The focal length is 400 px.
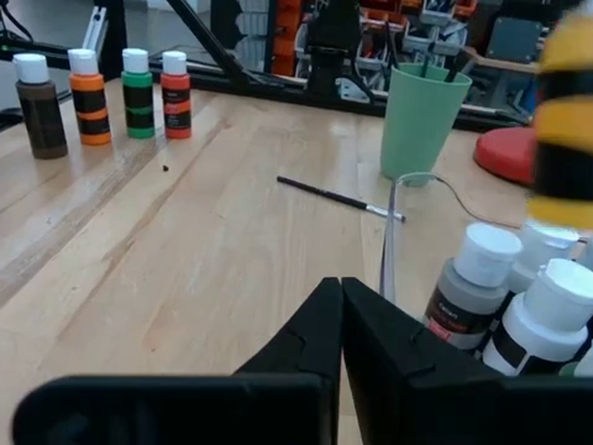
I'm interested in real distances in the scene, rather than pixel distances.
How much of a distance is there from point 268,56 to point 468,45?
1.158 m

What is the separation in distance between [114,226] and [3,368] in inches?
5.67

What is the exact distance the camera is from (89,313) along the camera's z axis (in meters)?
0.262

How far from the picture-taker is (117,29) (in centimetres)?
65.9

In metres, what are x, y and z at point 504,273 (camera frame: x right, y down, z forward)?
(0.102, 0.025, 0.196)

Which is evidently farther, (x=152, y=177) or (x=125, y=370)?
(x=152, y=177)

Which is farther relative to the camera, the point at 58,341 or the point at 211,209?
the point at 211,209

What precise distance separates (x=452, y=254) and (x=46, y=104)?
0.419 metres

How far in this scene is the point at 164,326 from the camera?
0.853 ft

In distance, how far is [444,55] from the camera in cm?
200.6

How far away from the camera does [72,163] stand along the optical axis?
425mm

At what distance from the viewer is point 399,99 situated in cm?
43.4

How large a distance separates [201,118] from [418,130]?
311mm

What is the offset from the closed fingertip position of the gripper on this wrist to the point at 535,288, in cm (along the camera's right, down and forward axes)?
(10.0, 1.1, 7.7)

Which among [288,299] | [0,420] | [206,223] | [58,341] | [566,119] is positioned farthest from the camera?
[206,223]

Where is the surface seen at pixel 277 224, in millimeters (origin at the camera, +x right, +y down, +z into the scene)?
(-18, 2, 377)

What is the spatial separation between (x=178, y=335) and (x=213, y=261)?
0.254ft

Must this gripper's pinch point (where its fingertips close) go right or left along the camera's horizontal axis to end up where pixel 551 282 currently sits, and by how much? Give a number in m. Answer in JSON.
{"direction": "right", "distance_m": 0.103}

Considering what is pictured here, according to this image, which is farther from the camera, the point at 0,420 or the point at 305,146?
the point at 305,146

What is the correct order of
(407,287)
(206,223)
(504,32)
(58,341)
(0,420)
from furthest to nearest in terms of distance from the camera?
(504,32) → (206,223) → (407,287) → (58,341) → (0,420)

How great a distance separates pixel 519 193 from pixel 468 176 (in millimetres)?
64

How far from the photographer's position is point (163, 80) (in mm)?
473

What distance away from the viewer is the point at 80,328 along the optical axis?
251 millimetres

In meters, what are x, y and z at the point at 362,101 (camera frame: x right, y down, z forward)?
(0.112, -0.204, 0.682)

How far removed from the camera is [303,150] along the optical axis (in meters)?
0.529

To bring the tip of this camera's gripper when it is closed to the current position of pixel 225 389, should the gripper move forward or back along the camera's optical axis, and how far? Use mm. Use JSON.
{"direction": "back", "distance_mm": 74}

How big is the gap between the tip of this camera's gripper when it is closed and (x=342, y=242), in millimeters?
257
